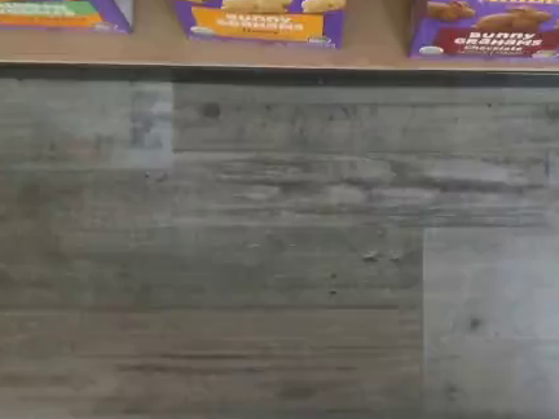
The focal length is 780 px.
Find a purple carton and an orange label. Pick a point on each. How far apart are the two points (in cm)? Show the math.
Purple carton: at (265, 5), depth ≈ 60.8 cm
Orange label: at (287, 27), depth ≈ 65.4 cm
Difference across the image ≈ 1.5 cm
Depth difference = 65.4 - 60.8 = 4.6 cm
Distance = sqrt(difference across the image^2 + depth difference^2) = sqrt(1.5^2 + 4.6^2) = 4.8 cm
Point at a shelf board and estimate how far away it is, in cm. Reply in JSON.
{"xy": [377, 31], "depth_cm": 70.8}
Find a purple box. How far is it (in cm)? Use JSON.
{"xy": [475, 14], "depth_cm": 59.8}
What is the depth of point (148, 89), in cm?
77.0
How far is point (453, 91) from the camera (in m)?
0.777
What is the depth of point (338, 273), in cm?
77.0
